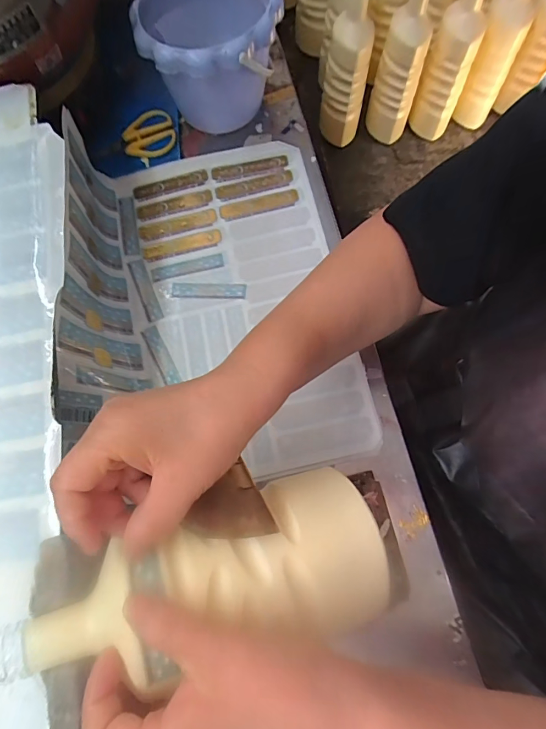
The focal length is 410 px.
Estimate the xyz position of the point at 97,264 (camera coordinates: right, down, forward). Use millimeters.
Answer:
(-189, -104, 451)

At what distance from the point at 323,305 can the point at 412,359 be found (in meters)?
0.277

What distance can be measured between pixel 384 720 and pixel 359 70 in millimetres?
873

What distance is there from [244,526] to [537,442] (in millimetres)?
191

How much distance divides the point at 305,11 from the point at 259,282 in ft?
2.583

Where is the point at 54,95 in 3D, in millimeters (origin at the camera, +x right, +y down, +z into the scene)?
(-224, -270, 446)

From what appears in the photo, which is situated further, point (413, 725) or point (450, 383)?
point (450, 383)

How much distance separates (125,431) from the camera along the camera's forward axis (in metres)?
0.212

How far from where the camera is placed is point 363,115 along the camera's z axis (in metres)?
0.890

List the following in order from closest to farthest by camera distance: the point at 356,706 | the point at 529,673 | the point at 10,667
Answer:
the point at 356,706 < the point at 10,667 < the point at 529,673

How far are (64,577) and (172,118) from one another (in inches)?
20.93

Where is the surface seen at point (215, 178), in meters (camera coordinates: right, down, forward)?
(-0.071, -0.221, 0.526)

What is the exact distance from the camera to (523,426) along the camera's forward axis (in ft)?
0.874

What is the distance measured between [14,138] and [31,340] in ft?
0.647

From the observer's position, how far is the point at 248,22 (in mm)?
506

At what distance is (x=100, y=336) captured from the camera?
0.418 metres

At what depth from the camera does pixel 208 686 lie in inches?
7.26

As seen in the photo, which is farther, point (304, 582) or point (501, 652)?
point (501, 652)

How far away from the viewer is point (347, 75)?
0.756 m

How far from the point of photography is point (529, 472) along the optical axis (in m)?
0.271

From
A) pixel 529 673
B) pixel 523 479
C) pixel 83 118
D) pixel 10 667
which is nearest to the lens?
pixel 10 667

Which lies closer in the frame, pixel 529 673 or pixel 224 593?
pixel 224 593

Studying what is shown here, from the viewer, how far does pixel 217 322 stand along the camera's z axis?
45.8cm
